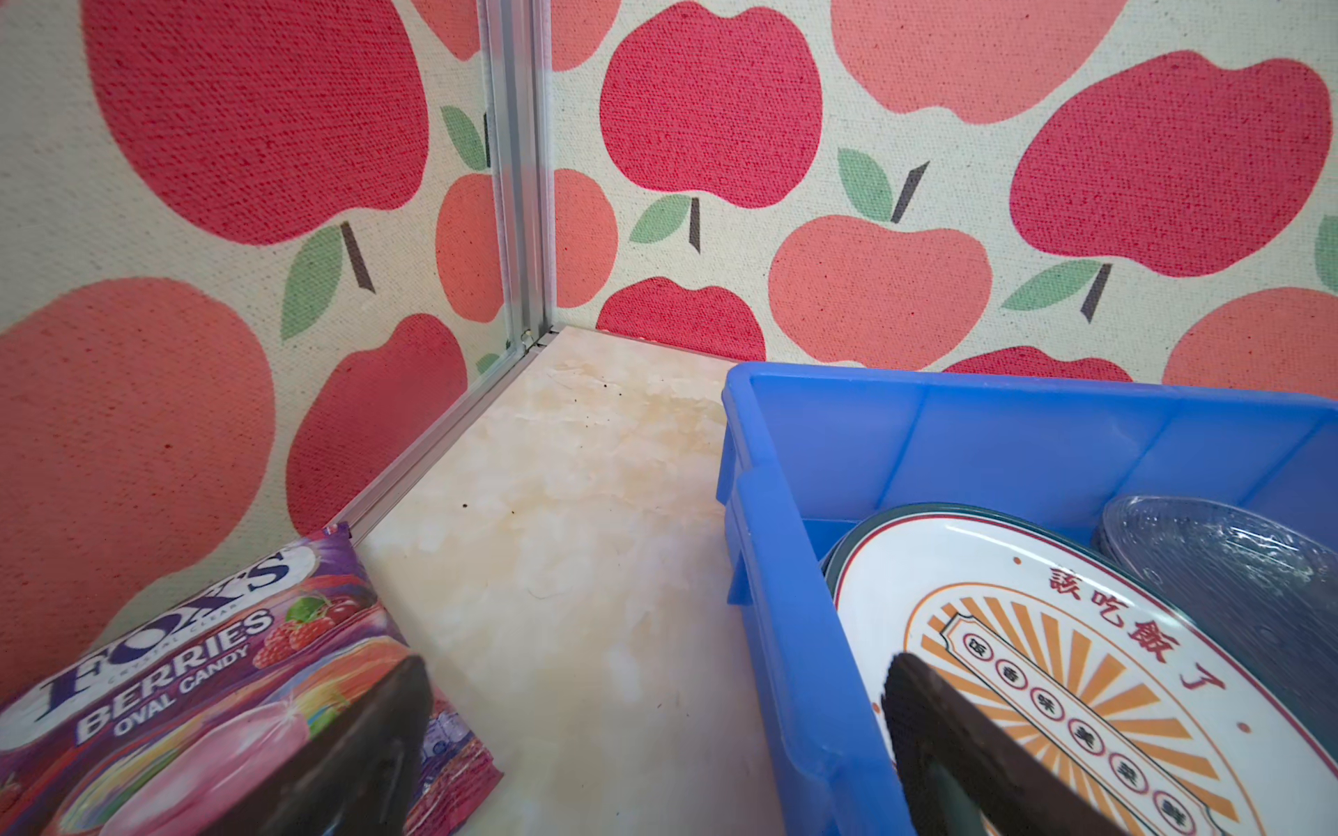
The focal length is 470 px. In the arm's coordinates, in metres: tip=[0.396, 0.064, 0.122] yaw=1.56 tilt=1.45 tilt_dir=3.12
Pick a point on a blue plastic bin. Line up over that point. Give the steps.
Blue plastic bin: at (843, 442)
Where the gripper would land: below the image
Offset right in the image ≈ 0.108 m
Offset up in the image ≈ 0.152 m
Image right, in the arm's axes = (cos(yaw), sin(yaw)) = (cos(1.56), sin(1.56)) = (0.011, 1.000)
Image up, in the arm's axes = (-sin(yaw), cos(yaw)) = (-1.000, 0.011)
Move = offset right · image right + offset up · image up = 0.108 · (0.011, 1.000) + 0.152 · (-1.000, 0.011) = (-0.151, 0.110) m
Goal = tip + move = (0.396, 0.064) + (-0.151, 0.110) = (0.245, 0.174) m
Distance to move = √((-0.151)² + 0.110²) = 0.187 m
Lined up already (within 0.02 m)? 0.187 ≥ 0.02, so no
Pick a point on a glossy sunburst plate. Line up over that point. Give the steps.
Glossy sunburst plate: at (1080, 663)
Where the gripper would land: below the image
Offset right in the image ≈ 0.188 m
Offset up in the image ≈ 0.057 m
Image right, in the arm's axes = (cos(yaw), sin(yaw)) = (cos(1.56), sin(1.56)) = (0.011, 1.000)
Image up, in the arm's axes = (-sin(yaw), cos(yaw)) = (-1.000, 0.011)
Move = offset right · image right + offset up · image up = 0.188 · (0.011, 1.000) + 0.057 · (-1.000, 0.011) = (-0.055, 0.189) m
Goal = tip + move = (0.396, 0.064) + (-0.055, 0.189) = (0.341, 0.253) m
Distance to move = √((-0.055)² + 0.189²) = 0.197 m
Lined up already (within 0.02 m)? 0.197 ≥ 0.02, so no
